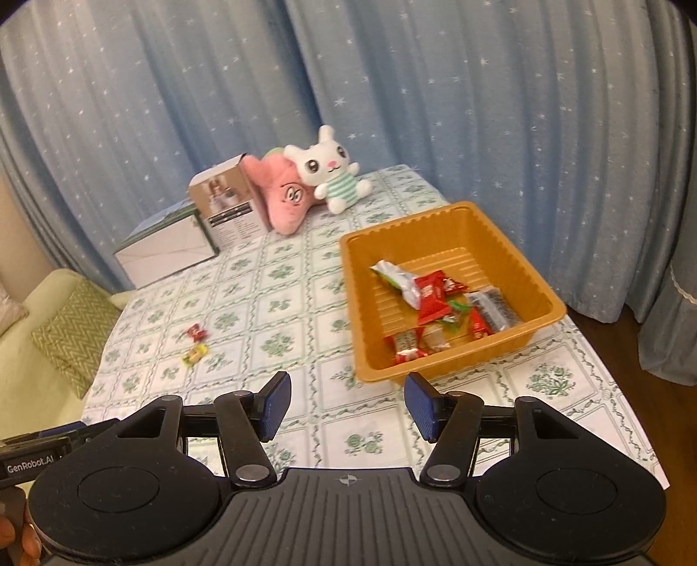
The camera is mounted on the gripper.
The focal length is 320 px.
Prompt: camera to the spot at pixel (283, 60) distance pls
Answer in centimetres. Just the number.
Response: 64.5

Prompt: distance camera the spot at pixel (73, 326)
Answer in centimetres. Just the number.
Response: 101.0

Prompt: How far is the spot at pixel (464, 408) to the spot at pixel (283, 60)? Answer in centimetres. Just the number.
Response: 86.8

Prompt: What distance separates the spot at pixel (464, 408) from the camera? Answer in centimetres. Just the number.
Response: 8.5

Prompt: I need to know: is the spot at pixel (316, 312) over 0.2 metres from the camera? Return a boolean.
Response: True

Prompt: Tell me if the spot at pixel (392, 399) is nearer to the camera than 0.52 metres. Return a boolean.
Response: True

